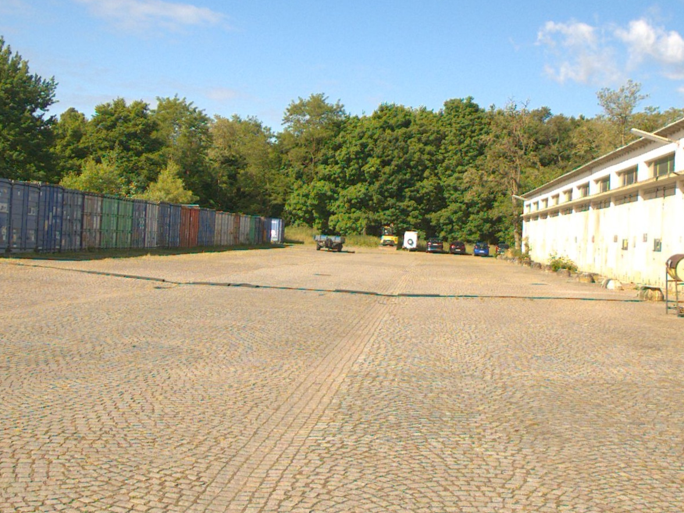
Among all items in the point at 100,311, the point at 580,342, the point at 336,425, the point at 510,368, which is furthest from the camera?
the point at 100,311

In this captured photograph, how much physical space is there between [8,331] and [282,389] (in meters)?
4.81

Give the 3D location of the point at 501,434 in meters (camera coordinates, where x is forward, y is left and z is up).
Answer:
(7.47, -1.26, -1.34)

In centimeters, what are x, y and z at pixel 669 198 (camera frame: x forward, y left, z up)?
(3480, -1202, 205)

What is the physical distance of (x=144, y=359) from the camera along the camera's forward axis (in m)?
10.4

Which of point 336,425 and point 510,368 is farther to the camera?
point 510,368

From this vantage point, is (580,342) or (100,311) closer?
(580,342)

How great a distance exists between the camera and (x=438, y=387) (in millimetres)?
9806

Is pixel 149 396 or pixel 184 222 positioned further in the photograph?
pixel 184 222

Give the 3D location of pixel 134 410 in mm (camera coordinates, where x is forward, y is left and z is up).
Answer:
(7524, 1670, -1176)

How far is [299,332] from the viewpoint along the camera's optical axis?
14631 millimetres

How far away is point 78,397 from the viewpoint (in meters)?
7.99

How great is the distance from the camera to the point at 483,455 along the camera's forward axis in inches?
263

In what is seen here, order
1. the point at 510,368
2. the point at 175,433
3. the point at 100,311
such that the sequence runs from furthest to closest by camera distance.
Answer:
the point at 100,311 → the point at 510,368 → the point at 175,433

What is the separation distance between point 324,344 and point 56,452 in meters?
7.46

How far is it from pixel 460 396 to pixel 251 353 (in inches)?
132

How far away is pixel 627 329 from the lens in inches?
688

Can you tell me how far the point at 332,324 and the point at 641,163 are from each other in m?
25.9

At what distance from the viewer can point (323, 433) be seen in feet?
24.2

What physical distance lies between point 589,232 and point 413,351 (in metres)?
39.8

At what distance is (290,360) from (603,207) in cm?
3952

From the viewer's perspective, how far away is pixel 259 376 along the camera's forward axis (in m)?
9.88

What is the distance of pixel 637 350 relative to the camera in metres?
14.0
